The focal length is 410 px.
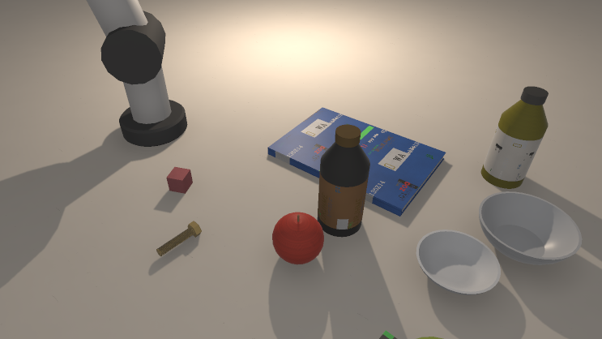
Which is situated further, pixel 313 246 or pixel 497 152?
pixel 497 152

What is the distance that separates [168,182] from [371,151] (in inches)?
13.06

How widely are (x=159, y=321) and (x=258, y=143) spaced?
0.36 metres

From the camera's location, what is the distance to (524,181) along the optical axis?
2.150ft

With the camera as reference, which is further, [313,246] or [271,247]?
[271,247]

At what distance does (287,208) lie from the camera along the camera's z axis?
0.60 meters

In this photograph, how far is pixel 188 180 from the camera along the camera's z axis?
2.042 feet

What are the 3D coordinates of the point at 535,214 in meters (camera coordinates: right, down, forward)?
(0.315, 0.060, 0.570)

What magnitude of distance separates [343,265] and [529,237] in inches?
10.02

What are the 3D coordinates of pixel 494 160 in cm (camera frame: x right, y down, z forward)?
(29.0, -1.3, 62.8)

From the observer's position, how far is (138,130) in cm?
69.1

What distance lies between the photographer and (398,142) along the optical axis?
27.90 inches

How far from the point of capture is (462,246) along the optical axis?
0.54 m

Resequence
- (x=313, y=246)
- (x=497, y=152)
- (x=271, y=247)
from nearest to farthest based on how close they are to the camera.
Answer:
(x=313, y=246) < (x=271, y=247) < (x=497, y=152)

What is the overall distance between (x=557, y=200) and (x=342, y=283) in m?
0.36

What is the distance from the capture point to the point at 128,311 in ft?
1.52

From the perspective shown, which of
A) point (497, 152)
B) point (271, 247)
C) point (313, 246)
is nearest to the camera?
point (313, 246)

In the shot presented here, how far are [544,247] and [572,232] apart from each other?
3.7 centimetres

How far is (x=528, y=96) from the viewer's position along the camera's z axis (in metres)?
0.56

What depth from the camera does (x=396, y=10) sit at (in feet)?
4.25

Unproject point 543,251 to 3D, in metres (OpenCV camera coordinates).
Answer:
(0.308, 0.105, 0.541)

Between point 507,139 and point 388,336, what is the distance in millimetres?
399
